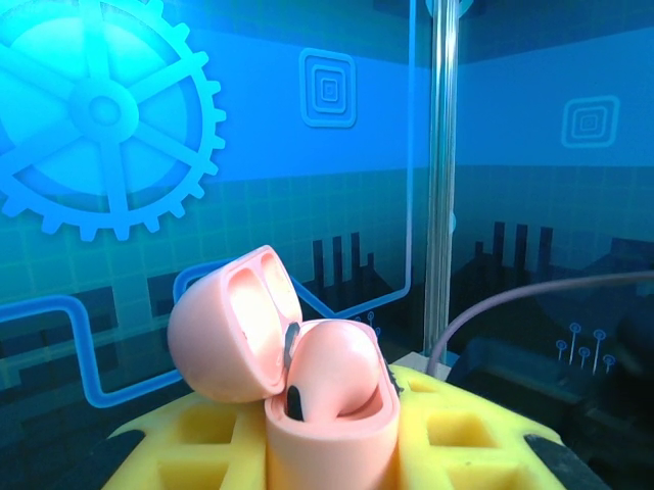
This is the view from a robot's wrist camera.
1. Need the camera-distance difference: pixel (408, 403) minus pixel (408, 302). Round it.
-0.77 m
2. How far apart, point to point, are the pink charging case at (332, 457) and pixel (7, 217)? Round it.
0.47 m
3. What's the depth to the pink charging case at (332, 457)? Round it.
0.05 m
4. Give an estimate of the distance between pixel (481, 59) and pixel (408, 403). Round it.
0.80 m
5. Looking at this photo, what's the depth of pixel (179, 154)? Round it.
0.50 m
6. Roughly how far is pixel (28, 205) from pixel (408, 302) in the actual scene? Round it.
0.67 m
